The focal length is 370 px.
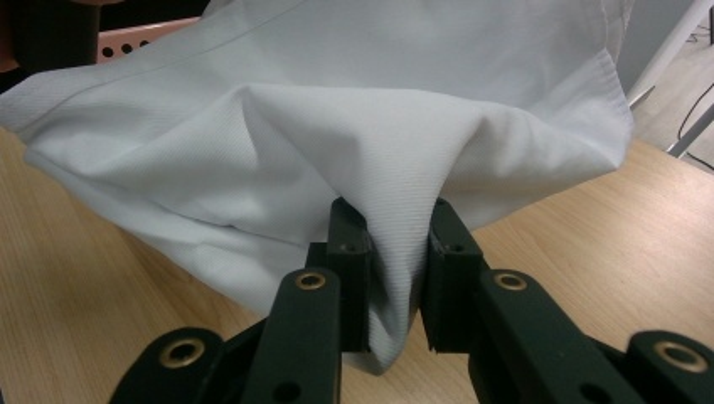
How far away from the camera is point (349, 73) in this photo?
147 mm

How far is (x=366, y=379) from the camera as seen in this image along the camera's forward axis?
0.211m

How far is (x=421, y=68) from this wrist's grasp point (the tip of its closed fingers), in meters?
0.073

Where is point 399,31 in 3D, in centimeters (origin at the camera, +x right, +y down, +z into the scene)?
(1.8, -6.9, 14.8)

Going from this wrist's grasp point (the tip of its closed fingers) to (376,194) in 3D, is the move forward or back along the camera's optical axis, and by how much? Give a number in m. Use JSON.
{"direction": "back", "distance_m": 0.028}

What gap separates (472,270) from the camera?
7.4cm

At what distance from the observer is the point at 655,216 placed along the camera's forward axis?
349 mm

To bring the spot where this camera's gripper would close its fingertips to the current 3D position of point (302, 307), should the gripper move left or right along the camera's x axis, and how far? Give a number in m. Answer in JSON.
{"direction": "left", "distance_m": 0.018}

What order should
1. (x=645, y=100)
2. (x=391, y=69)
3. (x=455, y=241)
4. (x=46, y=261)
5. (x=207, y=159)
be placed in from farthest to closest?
(x=645, y=100) > (x=46, y=261) > (x=391, y=69) > (x=207, y=159) > (x=455, y=241)

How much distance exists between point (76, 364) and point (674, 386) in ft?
0.836

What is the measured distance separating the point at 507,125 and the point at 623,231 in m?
0.303

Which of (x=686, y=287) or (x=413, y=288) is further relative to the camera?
(x=686, y=287)

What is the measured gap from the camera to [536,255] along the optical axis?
0.969 feet

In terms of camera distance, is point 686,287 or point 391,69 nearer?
point 391,69

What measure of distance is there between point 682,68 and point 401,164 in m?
3.307

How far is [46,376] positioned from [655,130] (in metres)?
2.330

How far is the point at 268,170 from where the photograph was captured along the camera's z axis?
0.350ft

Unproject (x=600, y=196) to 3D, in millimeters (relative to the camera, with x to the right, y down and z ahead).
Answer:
(242, -5, 360)

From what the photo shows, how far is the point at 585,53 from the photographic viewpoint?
0.491 feet

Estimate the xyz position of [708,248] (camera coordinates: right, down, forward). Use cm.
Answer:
(31.6, 4.2, 32.7)

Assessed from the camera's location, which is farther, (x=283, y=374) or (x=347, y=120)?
(x=347, y=120)

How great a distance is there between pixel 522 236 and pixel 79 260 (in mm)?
332

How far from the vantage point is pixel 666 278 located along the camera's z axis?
29.5 centimetres

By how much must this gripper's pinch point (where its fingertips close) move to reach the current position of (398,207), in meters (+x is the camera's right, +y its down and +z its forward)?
(0.001, -0.005, -0.030)

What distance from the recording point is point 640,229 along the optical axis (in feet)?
1.089

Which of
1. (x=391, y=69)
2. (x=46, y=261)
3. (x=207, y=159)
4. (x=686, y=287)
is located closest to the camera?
(x=207, y=159)

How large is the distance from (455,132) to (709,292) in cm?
33.6
